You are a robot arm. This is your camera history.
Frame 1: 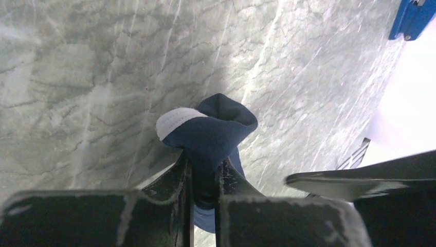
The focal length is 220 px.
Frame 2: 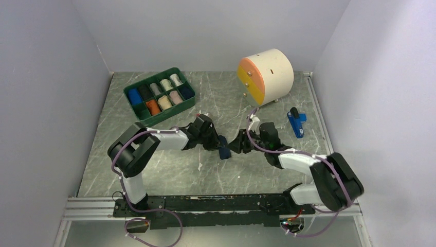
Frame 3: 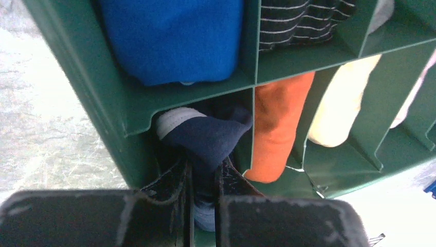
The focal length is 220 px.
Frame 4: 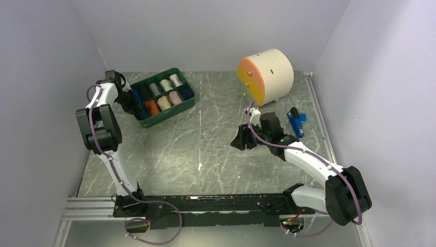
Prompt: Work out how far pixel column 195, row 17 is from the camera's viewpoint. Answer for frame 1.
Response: 11.6cm.

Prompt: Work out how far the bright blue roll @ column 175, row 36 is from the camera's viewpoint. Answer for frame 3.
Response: 8.4cm.

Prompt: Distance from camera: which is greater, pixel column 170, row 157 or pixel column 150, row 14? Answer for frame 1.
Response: Pixel column 170, row 157.

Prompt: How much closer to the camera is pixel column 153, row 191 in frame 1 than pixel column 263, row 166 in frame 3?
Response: 9.0cm.

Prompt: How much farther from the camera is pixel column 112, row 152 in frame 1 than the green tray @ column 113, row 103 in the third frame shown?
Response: 2.9cm.

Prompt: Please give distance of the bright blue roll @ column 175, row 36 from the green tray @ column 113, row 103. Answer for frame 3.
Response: 3.6cm.

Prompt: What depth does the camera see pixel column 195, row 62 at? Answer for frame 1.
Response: 12.7cm.

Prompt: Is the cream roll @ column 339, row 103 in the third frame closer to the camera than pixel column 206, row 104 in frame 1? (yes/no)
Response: No.

